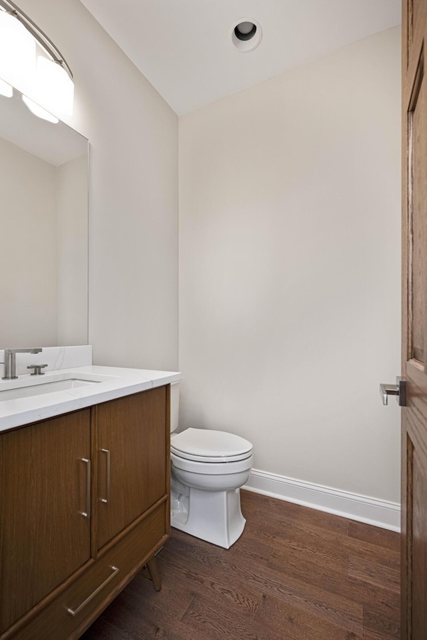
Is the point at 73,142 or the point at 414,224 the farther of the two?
the point at 73,142

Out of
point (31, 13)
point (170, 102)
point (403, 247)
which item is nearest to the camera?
point (403, 247)

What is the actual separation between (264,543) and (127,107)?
2.48 meters

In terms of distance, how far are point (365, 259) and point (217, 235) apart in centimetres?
96

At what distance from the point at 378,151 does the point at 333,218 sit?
0.40 m

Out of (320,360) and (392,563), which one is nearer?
(392,563)

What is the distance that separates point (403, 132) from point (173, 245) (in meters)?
1.65

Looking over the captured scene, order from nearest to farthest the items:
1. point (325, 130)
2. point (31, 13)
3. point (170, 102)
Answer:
point (31, 13)
point (325, 130)
point (170, 102)

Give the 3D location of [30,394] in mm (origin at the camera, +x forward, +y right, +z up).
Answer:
(1113, -665, -270)

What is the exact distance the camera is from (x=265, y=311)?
1959mm

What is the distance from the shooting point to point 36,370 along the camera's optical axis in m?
1.22

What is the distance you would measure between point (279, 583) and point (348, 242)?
1.66 m

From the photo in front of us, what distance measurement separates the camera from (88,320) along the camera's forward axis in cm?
153

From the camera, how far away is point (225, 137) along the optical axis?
2.10m

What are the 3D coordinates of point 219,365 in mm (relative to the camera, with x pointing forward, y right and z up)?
(2113, 39, -310)

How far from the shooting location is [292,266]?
6.16 feet

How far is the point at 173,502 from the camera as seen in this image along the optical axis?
1694mm

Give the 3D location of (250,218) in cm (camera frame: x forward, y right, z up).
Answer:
(201, 24, 67)

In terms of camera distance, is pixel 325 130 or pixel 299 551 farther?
pixel 325 130

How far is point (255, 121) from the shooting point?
2.01m

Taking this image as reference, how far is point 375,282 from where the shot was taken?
1.66m

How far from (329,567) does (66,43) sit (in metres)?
2.66

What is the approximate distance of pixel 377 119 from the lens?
1658 mm
